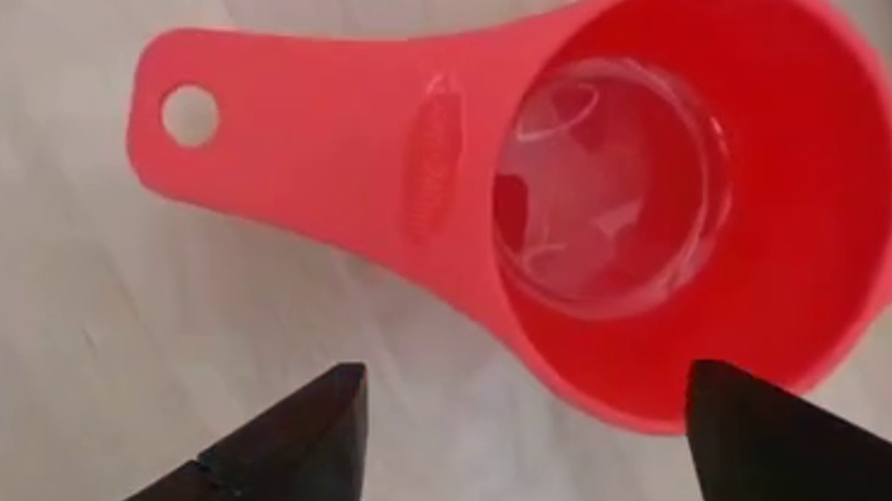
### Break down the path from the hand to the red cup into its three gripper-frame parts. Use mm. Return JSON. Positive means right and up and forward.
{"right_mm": 29, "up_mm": 12, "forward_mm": 88}

